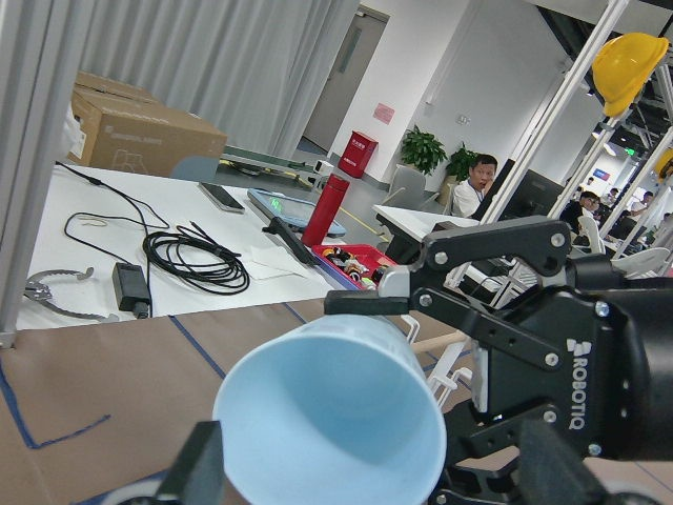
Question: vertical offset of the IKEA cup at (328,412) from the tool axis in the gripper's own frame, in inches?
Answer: down 1.4 inches

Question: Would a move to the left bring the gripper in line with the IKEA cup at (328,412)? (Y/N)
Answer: Y

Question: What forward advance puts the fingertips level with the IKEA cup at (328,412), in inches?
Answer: 3.6 inches

